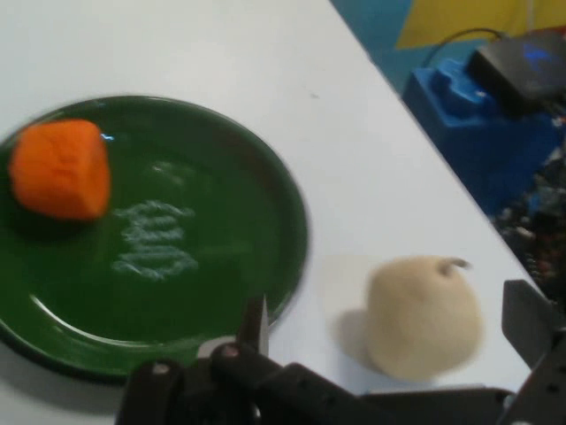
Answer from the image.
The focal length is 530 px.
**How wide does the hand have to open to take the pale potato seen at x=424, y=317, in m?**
~0.070 m.

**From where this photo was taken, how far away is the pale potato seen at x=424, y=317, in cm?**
~30.3 cm.

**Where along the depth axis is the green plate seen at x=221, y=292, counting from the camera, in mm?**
~361 mm.

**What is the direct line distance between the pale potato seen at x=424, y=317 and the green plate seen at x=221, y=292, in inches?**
~5.3 in.

